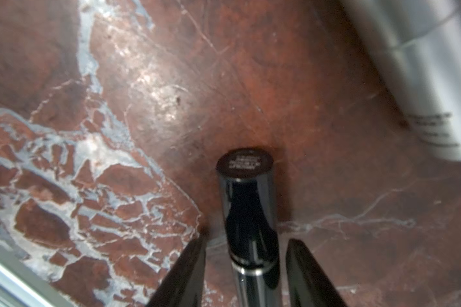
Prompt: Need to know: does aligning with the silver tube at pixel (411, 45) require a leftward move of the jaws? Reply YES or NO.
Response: NO

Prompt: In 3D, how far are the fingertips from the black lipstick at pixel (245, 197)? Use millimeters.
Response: ~36 mm

